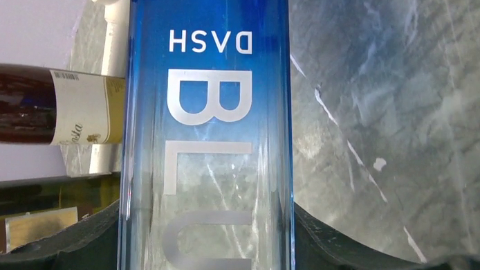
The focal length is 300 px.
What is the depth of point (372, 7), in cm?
16.9
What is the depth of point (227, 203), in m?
0.10
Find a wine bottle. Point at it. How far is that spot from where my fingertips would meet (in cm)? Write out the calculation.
Where the fingertips would meet: at (213, 197), depth: about 14.9 cm
Wine bottle: at (1, 102), depth: about 24.4 cm
Ahead = object depth - fingertip depth = 24.4 - 14.9 = 9.5 cm
Right of the fingertips: about -17.9 cm
Down from the fingertips: about -6.6 cm
Total distance = sqrt(ahead^2 + right^2 + down^2) = sqrt(9.5^2 + (-17.9)^2 + (-6.6)^2) = 21.3 cm
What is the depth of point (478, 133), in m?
0.14
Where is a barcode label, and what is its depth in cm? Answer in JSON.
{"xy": [68, 76], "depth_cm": 28.1}
